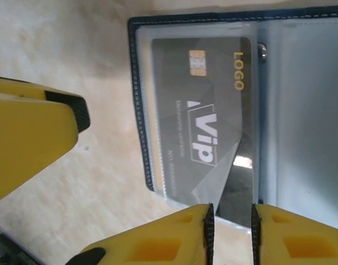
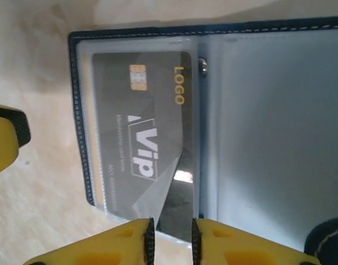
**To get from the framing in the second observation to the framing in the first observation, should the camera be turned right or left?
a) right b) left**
b)

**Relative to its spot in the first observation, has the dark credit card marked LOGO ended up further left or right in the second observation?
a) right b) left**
b)

